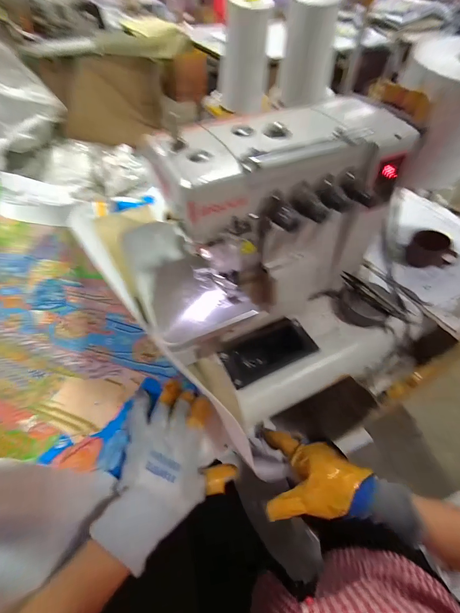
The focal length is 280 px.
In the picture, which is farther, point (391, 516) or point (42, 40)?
point (42, 40)

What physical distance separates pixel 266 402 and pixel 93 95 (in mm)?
2672

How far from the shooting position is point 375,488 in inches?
12.03

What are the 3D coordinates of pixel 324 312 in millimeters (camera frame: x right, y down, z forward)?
(152, 10, 453)

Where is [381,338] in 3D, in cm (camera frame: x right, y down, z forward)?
(23.1, 4.9, 43.1)

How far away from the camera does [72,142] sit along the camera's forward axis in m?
2.035

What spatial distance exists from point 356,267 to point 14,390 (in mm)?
529

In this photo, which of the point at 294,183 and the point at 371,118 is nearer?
the point at 294,183

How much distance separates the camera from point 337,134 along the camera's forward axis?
0.979 ft

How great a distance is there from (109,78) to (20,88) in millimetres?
611

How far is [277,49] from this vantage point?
1.800 feet

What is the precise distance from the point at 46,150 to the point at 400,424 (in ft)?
8.840

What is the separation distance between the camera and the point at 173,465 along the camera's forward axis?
0.961 ft

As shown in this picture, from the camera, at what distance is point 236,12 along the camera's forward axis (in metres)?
0.473

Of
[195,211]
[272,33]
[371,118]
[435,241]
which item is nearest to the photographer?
[195,211]

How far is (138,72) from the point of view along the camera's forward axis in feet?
6.921

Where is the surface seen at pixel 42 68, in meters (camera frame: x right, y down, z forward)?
(-1.248, -1.587, 1.879)

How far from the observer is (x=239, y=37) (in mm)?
489

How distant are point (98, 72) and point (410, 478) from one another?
3025 millimetres

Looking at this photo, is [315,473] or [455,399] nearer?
[315,473]

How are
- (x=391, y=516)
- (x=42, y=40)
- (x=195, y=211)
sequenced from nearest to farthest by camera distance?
1. (x=195, y=211)
2. (x=391, y=516)
3. (x=42, y=40)

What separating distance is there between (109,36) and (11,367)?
2.523 m

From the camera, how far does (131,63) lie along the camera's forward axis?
2.052 m
